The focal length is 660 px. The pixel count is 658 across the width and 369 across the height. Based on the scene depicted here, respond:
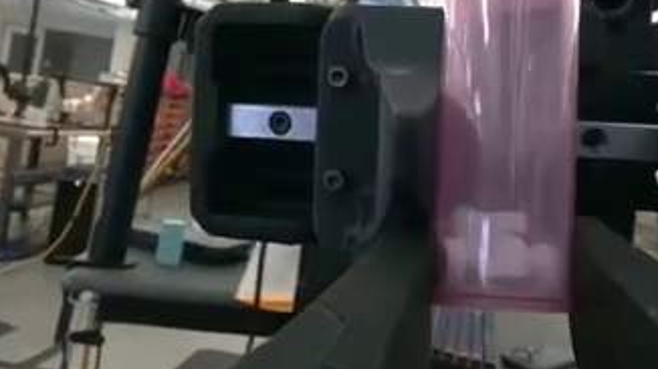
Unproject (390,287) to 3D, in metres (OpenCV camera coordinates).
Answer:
(0.008, 0.012, 0.080)

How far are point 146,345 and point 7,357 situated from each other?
0.550m

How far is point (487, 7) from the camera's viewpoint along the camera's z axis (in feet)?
0.327

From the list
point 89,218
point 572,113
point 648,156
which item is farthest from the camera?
point 89,218

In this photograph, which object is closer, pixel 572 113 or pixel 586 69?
pixel 572 113

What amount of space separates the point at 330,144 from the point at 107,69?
197.43 inches

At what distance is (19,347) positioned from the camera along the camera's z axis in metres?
3.074

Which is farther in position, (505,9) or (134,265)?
(134,265)

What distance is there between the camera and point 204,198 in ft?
0.592

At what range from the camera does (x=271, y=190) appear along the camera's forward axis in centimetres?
18.2

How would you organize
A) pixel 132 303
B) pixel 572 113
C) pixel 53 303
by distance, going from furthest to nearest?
pixel 53 303 → pixel 132 303 → pixel 572 113

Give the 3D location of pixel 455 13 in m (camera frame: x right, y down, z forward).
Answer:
(0.021, -0.028, 0.103)

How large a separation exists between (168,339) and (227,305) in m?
2.618

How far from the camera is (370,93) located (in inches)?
6.02

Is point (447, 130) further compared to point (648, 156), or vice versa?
point (648, 156)

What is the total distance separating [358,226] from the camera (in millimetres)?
156

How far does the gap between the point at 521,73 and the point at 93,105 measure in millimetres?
4967

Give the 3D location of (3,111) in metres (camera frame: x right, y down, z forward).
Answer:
(-2.017, -0.471, 4.462)

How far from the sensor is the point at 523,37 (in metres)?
0.098

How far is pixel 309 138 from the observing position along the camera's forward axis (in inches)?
6.85

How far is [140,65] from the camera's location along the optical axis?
93.2cm

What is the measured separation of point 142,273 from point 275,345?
0.919 meters

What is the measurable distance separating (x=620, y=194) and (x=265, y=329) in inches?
30.45
